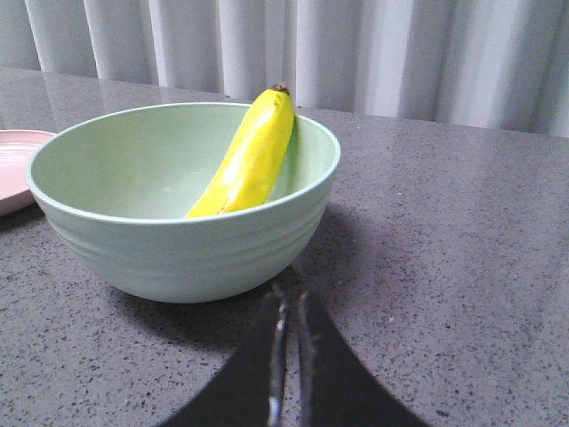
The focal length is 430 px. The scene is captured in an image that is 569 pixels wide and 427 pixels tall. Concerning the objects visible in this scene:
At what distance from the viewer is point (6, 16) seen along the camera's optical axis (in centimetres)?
83.5

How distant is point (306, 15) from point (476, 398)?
0.56 meters

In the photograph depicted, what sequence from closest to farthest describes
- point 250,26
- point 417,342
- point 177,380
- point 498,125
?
point 177,380, point 417,342, point 498,125, point 250,26

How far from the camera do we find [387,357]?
25.6cm

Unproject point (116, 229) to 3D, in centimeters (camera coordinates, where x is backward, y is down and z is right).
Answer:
(-20.9, 1.2, -8.2)

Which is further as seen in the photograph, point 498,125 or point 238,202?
point 498,125

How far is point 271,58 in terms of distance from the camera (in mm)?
716

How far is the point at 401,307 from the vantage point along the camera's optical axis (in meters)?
0.29

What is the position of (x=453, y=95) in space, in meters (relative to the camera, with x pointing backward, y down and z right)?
(-0.644, -0.160, 0.244)

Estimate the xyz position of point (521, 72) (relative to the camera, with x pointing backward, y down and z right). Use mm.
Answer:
(-582, -175, 309)

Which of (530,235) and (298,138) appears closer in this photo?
(298,138)

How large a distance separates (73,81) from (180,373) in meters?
0.75

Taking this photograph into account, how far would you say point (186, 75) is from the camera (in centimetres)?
77.5

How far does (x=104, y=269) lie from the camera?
237mm

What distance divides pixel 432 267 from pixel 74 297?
257 mm

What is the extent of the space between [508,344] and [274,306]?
221 mm

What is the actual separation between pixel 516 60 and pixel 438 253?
36.8 centimetres

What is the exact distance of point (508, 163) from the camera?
50.4 cm

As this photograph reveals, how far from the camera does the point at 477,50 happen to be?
59.8cm

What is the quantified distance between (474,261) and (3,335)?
0.33 m

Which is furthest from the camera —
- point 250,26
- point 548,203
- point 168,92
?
point 168,92

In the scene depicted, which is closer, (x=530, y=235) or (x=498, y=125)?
(x=530, y=235)

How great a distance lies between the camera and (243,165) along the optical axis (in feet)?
1.04
